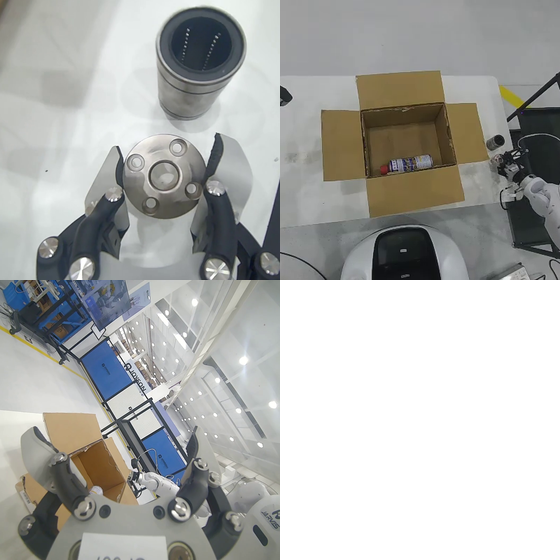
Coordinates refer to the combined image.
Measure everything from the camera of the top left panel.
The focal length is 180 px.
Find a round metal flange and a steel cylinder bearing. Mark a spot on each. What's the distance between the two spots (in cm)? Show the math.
Round metal flange: at (163, 177), depth ~ 12.4 cm
Steel cylinder bearing: at (200, 60), depth ~ 13.6 cm
Difference in the image plane ~ 9.3 cm
Depth difference = 13.6 - 12.4 = 1.2 cm
Distance = sqrt(difference in the image plane**2 + depth difference**2) = sqrt(9.3**2 + 1.2**2) = 9.4 cm
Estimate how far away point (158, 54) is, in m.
0.100
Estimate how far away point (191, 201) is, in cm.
11.9
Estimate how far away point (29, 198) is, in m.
0.163
